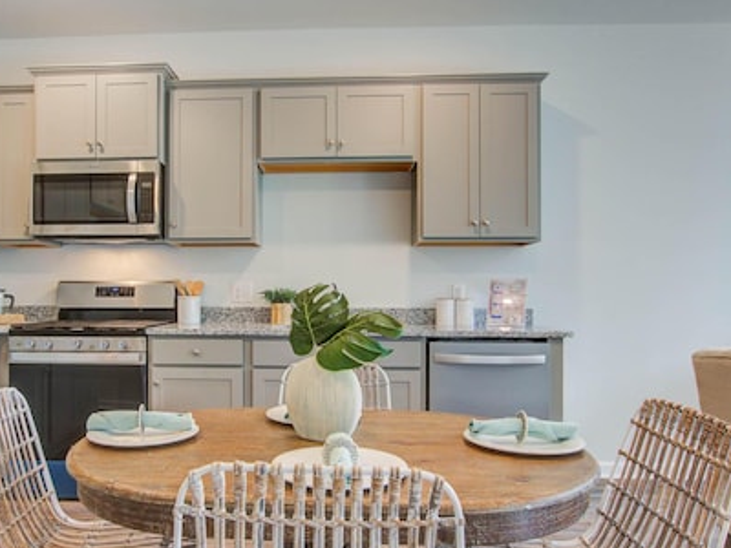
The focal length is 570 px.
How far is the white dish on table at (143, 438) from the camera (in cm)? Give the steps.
Edges: (85, 438), (199, 431)
Actual span ≈ 28.2 cm
Apparent span = √((199 - 85)² + (438 - 431)²) = 114 px
Distance = focal length × actual span / apparent span = 570 × 28.2 / 114 = 141.0 cm
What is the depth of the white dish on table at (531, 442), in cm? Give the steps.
Edges: (465, 441), (585, 448)
Actual span ≈ 28.8 cm
Apparent span = √((585 - 465)² + (448 - 441)²) = 120 px
Distance = focal length × actual span / apparent span = 570 × 28.8 / 120 = 136.8 cm
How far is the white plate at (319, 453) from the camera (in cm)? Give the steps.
Edges: (273, 460), (404, 461)
Actual span ≈ 29.2 cm
Apparent span = √((404 - 273)² + (461 - 460)²) = 131 px
Distance = focal length × actual span / apparent span = 570 × 29.2 / 131 = 127.1 cm
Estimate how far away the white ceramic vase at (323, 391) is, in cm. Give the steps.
Edges: (319, 351), (319, 442)
Actual span ≈ 22.2 cm
Apparent span = 442 - 351 = 91 px
Distance = focal length × actual span / apparent span = 570 × 22.2 / 91 = 139.1 cm
